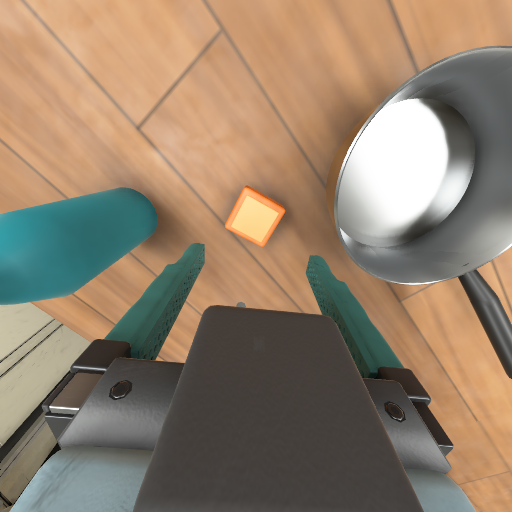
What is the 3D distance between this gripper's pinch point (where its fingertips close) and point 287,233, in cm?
10.8

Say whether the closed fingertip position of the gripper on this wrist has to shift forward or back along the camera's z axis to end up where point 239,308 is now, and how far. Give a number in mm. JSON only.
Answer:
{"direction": "back", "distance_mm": 119}

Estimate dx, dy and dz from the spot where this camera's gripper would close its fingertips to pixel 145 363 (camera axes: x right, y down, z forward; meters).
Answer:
(-0.030, 0.027, -0.111)

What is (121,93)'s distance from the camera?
207 millimetres

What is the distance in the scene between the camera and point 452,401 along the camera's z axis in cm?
39.9

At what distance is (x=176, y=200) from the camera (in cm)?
25.0

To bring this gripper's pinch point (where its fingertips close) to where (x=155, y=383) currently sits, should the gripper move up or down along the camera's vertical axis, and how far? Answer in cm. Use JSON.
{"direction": "down", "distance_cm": 2.9}

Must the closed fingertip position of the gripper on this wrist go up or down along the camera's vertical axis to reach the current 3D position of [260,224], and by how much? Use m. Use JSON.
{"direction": "up", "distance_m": 0.037}

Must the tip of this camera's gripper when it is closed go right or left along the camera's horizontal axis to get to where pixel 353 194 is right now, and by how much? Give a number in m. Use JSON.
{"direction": "right", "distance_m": 0.109}

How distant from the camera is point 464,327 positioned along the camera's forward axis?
32.4 cm

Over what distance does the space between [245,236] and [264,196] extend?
0.049 m

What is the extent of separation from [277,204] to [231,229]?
0.058m

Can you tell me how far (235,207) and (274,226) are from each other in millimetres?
48

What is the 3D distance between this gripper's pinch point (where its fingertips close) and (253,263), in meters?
0.115

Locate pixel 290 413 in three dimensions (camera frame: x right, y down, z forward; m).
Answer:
(0.005, 0.022, 0.030)

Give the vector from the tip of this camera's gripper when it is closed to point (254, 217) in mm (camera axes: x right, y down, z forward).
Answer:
(-2, -44, 63)

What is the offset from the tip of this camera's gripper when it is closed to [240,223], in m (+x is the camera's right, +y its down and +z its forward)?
(-0.018, -0.038, 0.066)

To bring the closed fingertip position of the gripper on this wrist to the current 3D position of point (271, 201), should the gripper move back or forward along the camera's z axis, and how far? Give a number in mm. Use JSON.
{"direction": "forward", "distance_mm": 60}

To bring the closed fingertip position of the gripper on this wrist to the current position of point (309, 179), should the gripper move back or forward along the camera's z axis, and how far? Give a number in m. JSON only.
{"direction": "forward", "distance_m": 0.069}

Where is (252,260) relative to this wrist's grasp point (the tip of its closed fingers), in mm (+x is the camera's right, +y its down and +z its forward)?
(-5, 4, 112)
